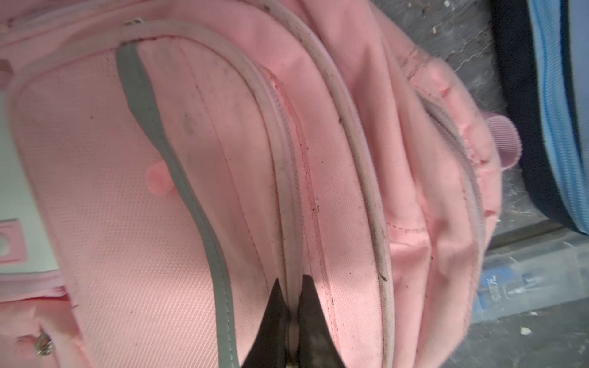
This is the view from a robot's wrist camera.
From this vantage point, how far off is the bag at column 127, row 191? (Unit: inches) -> 3.7
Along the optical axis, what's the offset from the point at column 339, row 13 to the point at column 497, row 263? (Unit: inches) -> 2.6
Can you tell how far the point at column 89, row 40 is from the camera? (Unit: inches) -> 3.5
